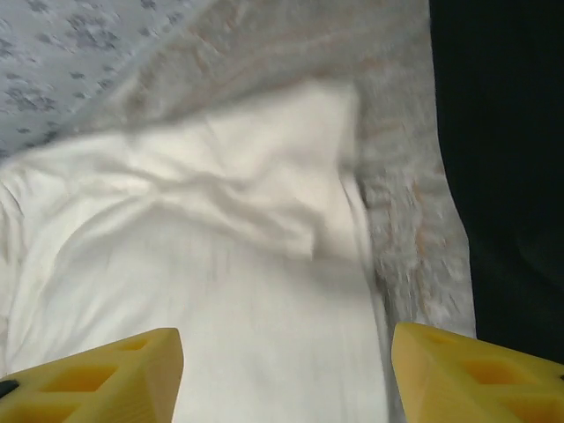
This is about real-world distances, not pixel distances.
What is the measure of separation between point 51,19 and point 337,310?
33.4cm

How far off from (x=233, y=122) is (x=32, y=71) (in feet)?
0.729

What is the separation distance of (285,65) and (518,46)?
14.9cm

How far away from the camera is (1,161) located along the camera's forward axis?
44.1 centimetres

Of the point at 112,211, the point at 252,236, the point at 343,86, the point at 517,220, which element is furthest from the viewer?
the point at 112,211

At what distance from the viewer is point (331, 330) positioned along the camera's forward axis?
0.700 ft

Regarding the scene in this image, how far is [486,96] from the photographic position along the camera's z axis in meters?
0.188

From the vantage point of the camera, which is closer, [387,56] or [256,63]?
[387,56]

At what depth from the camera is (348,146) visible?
0.235 m

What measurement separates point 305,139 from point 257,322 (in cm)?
13.2

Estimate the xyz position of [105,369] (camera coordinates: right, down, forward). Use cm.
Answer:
(-3.7, 3.3, 7.1)

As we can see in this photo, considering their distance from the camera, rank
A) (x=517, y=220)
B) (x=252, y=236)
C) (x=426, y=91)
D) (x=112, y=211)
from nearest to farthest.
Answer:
1. (x=517, y=220)
2. (x=426, y=91)
3. (x=252, y=236)
4. (x=112, y=211)

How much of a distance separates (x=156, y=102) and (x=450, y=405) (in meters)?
0.332

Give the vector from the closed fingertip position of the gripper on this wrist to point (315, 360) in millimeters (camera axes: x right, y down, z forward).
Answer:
(19, 57, 119)

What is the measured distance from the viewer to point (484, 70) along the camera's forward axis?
7.41 inches

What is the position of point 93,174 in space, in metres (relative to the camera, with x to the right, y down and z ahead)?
(-0.199, -0.039, 0.360)

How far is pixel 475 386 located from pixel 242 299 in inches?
7.64

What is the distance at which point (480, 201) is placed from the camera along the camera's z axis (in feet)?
0.623

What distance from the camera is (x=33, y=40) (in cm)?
30.5

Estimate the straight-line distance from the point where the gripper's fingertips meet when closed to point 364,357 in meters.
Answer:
0.130

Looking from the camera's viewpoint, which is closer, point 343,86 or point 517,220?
point 517,220

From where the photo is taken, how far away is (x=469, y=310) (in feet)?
0.654

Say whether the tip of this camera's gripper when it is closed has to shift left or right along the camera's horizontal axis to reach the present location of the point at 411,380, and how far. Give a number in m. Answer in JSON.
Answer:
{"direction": "right", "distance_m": 0.030}

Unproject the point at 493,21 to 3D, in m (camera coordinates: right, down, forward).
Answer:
(0.114, -0.104, 0.185)

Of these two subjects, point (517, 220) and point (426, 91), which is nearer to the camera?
point (517, 220)

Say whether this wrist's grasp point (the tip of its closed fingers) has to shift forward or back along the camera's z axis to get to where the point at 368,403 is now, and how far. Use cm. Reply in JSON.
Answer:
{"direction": "forward", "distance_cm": 10.3}

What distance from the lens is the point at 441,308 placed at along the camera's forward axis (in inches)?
8.12
